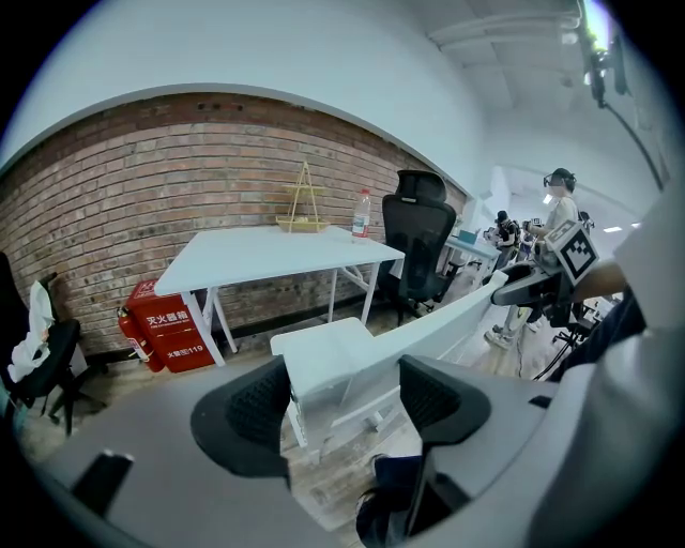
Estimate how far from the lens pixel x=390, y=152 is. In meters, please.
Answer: 1.058 m, roughly.
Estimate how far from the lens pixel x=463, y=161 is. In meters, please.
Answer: 1.499 m, roughly.
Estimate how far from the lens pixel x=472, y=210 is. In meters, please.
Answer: 2.114 m, roughly.
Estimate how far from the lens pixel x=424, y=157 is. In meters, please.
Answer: 1.135 m, roughly.
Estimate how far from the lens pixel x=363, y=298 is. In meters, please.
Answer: 1.612 m, roughly.
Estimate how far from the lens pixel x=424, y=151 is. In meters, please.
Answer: 1.085 m, roughly.
